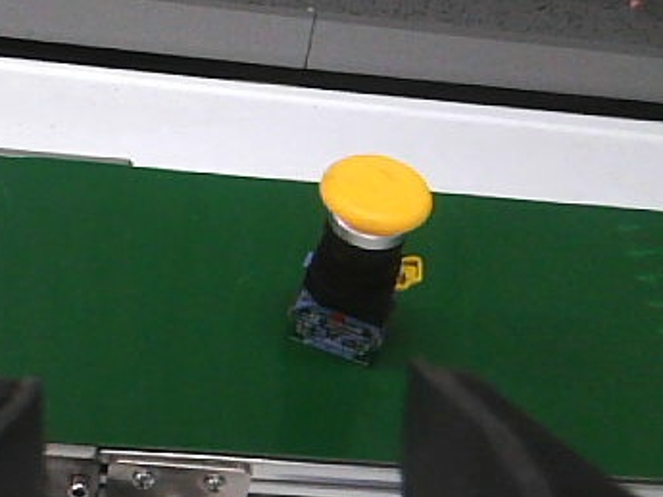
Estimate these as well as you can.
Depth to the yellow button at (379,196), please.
12.8 in.

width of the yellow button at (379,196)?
1.5 in.

